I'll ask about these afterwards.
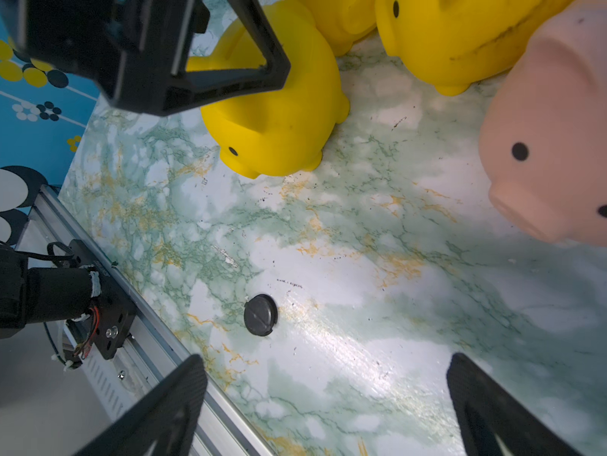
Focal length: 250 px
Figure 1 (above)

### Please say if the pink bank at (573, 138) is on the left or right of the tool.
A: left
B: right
B

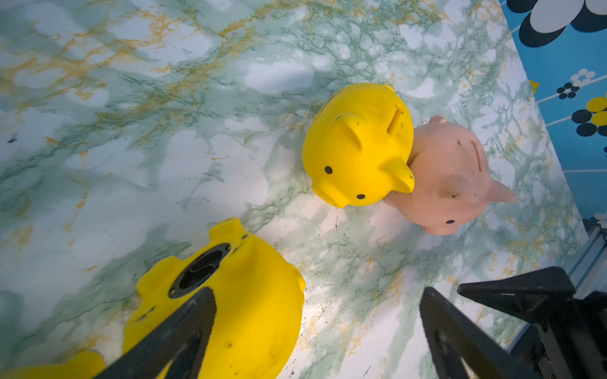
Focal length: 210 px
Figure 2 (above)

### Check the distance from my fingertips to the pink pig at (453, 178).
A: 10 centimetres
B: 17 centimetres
B

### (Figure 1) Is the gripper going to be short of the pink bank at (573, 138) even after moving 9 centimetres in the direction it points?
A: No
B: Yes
A

